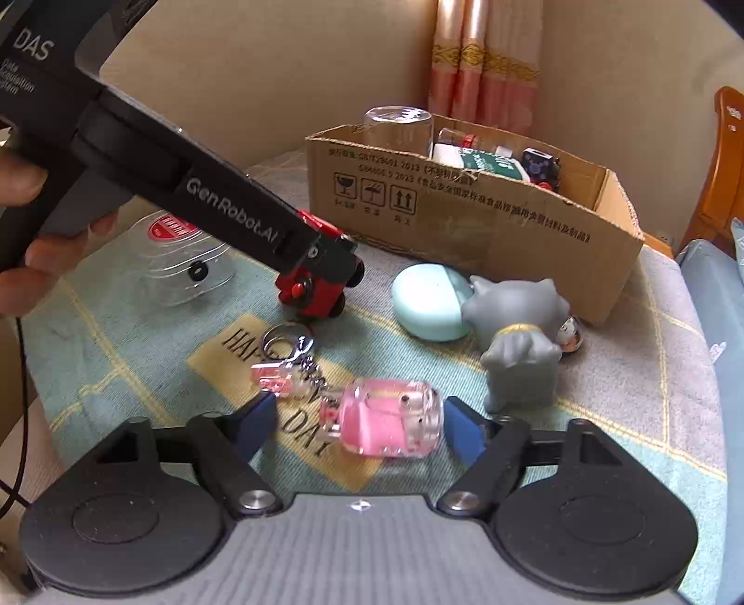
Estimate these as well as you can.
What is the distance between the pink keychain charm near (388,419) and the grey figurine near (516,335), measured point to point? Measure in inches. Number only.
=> 2.6
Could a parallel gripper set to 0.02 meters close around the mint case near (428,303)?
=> nope
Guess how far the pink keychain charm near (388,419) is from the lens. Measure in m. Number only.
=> 0.124
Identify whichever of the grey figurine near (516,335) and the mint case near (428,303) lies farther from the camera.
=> mint case
